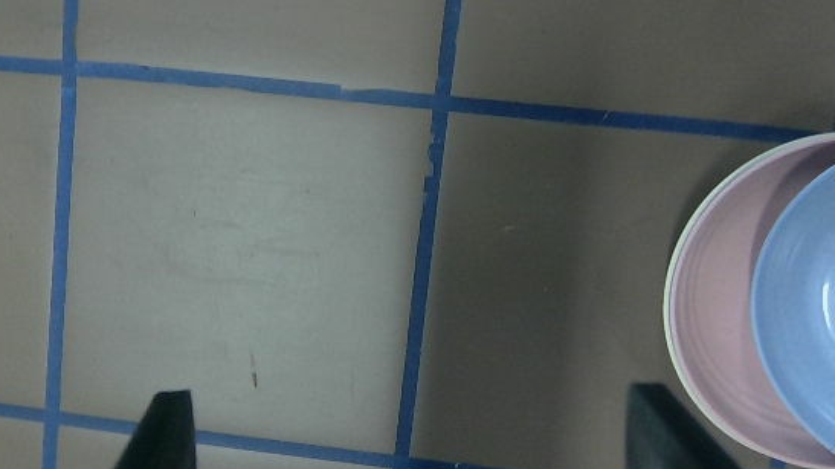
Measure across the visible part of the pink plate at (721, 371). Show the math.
True span: about 17.4 cm
Edge pixels: (749, 162), (749, 446)
Span in the image = 446 - 162 = 284 px
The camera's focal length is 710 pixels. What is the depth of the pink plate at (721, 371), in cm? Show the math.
Distance from the camera = focal length * true span / span in the image = 710 * 17.4 / 284 = 43.5 cm
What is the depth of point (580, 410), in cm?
46.3
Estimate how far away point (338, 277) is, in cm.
46.5
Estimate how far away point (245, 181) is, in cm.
46.3
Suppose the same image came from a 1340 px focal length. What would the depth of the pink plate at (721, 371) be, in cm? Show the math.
Distance from the camera = focal length * true span / span in the image = 1340 * 17.4 / 284 = 82.1 cm
